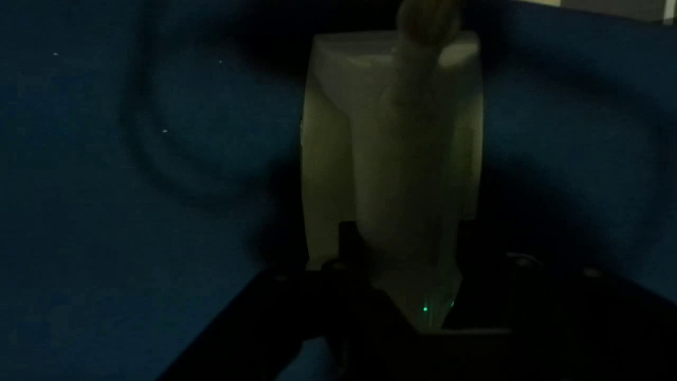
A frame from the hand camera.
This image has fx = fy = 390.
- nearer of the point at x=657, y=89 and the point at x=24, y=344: The point at x=657, y=89
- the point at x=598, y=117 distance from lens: 24.3 centimeters
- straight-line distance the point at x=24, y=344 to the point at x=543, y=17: 47.5 centimeters
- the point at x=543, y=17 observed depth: 23.6 centimeters
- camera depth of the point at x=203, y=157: 28.5 centimeters
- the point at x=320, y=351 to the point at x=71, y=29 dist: 29.8 centimeters
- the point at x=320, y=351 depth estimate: 30.4 centimeters
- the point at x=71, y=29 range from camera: 27.4 centimeters
